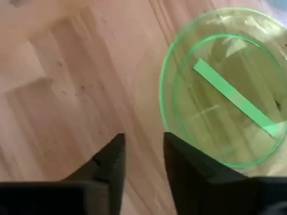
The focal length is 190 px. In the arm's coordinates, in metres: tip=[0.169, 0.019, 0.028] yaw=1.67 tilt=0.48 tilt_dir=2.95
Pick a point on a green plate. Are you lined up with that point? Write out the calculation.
Green plate: pixel (231, 89)
Where the gripper would land: (130, 136)
Offset right in the picture ≈ 0.095 m
Offset up in the picture ≈ 0.043 m
Picture right, in the arm's axes = (cos(yaw), sin(yaw)) = (cos(1.67), sin(1.67)) = (-0.099, 0.995)
Picture up, in the arm's axes = (-sin(yaw), cos(yaw)) = (-0.995, -0.099)
Move = offset right × picture right + offset up × picture up = 0.095 × (-0.099, 0.995) + 0.043 × (-0.995, -0.099) = (-0.052, 0.090) m
New position = tip + move = (0.169, 0.019) + (-0.052, 0.090) = (0.117, 0.109) m
Distance to move = √((-0.052)² + 0.090²) = 0.104 m
Lined up (within 0.02 m)? 0.104 ≥ 0.02, so no
